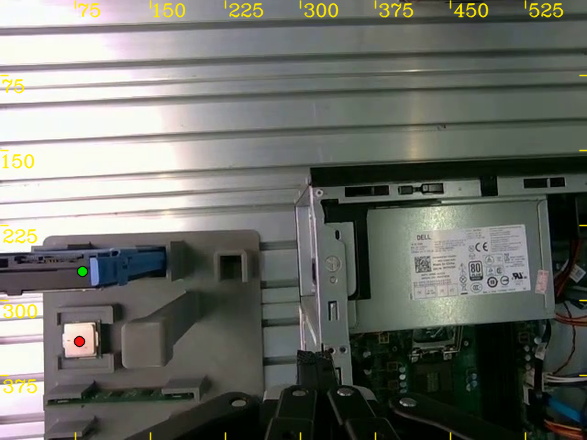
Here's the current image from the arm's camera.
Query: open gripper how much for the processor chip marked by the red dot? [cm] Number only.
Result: 3.3
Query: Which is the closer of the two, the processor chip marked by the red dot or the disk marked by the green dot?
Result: disk
